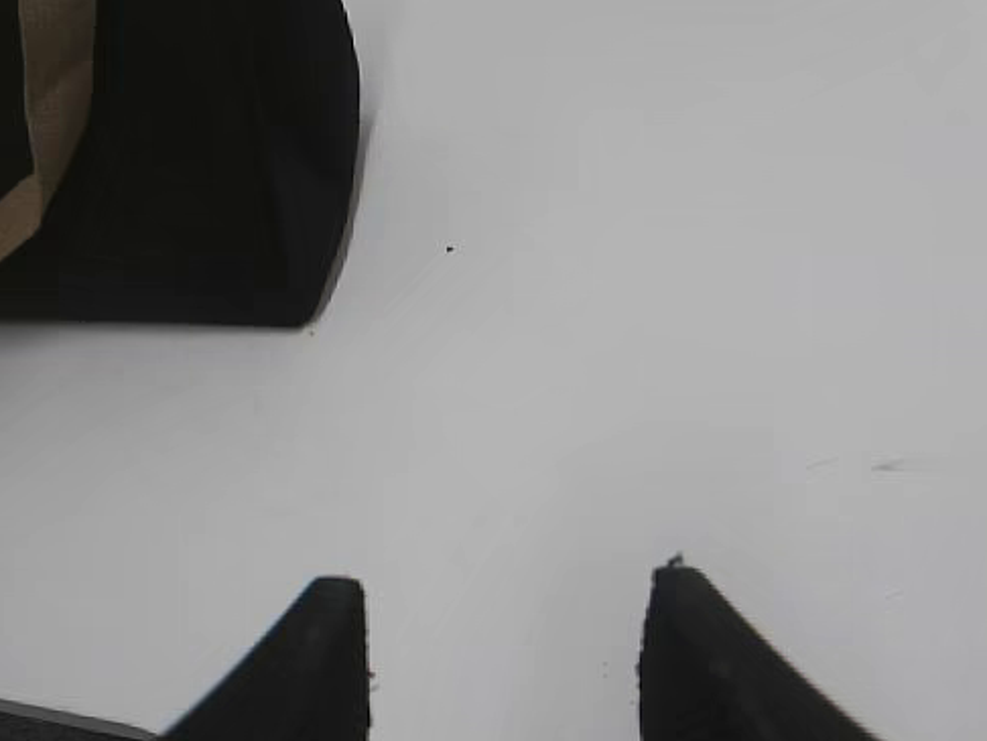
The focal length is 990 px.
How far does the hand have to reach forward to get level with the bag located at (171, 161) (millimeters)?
About 302 mm along the axis.

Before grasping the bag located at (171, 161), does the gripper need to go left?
Yes.

